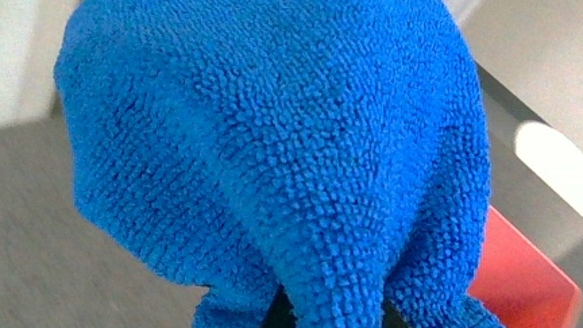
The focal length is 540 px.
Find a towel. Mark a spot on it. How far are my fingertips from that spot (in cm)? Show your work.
Where the fingertips would meet: pixel (319, 291), depth ≈ 10.2 cm
Towel: pixel (273, 116), depth ≈ 9.3 cm
Forward = object depth − fingertip depth = 9.3 − 10.2 = -0.9 cm
Right of the fingertips ≈ -0.9 cm
Down from the fingertips ≈ -3.2 cm
Total distance = √(forward² + right² + down²) = √((-0.9)² + (-0.9)² + (-3.2)²) = 3.4 cm
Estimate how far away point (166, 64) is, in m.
0.108
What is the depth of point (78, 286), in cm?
41.5
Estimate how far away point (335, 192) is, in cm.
8.3
